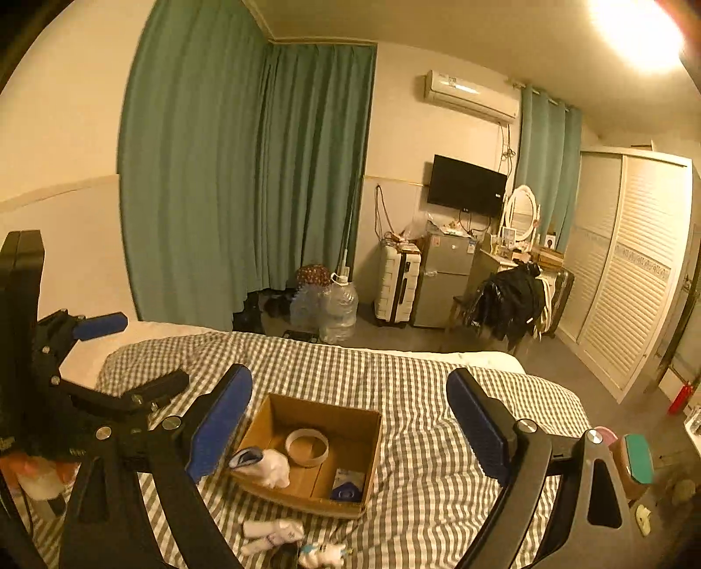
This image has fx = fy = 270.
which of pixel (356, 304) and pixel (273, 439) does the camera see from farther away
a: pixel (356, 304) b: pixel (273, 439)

a

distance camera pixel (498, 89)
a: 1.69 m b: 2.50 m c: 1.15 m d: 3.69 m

a

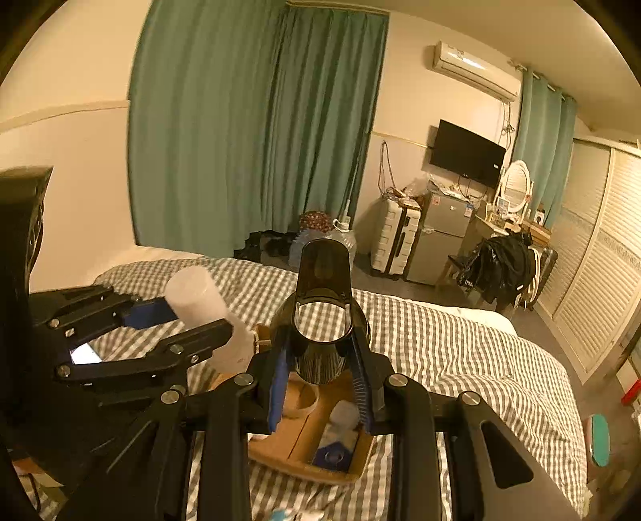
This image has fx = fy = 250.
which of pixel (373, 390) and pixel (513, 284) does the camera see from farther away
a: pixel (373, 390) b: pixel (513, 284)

b

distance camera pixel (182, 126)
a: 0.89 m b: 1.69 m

a

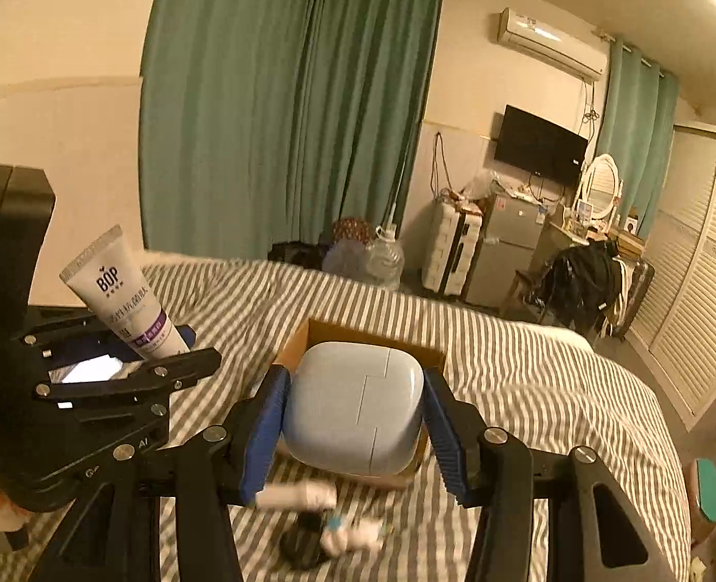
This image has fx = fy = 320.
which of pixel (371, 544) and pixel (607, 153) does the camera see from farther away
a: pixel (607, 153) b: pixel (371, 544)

a

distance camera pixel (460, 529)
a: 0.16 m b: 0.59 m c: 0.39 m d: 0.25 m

d

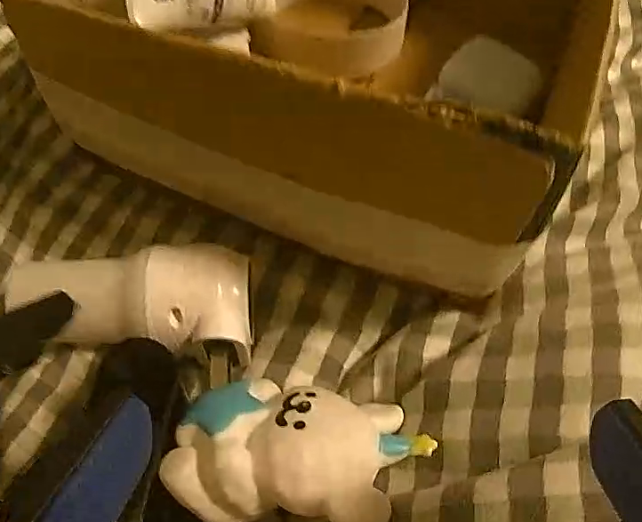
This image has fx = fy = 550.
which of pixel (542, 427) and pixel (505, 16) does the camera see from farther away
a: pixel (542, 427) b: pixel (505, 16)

b

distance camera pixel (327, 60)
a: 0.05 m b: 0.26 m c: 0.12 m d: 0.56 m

b

